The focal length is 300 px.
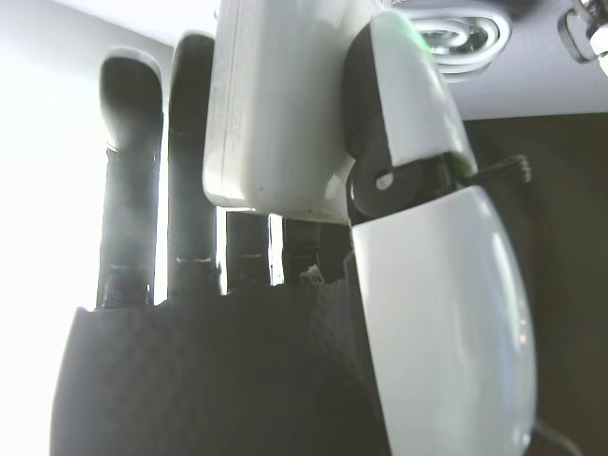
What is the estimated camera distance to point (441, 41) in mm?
228

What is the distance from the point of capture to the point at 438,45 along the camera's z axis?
0.763ft

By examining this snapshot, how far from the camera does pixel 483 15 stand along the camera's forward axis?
0.663 feet

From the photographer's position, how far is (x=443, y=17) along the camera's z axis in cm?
20.7
